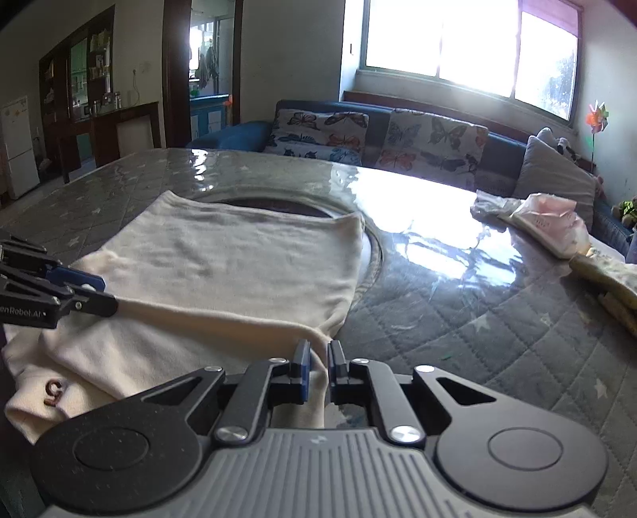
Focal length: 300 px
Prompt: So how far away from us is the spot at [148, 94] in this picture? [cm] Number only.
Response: 206.6

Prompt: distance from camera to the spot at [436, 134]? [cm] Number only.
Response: 149.8

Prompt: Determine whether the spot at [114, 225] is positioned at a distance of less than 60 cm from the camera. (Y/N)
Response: Y

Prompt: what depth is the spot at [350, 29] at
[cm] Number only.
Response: 159.5

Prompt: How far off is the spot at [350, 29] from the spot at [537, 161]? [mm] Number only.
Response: 1586

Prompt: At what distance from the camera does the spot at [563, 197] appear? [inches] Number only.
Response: 50.2

